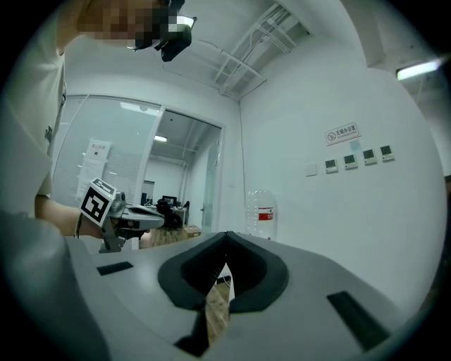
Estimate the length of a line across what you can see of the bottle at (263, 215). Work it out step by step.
Actual size ≈ 24.8 cm
Edge pixels: (246, 215), (275, 215)
Size in the image = 275 - 246 = 29 px
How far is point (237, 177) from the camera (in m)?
1.524
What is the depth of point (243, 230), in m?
1.245
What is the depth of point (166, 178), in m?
4.449
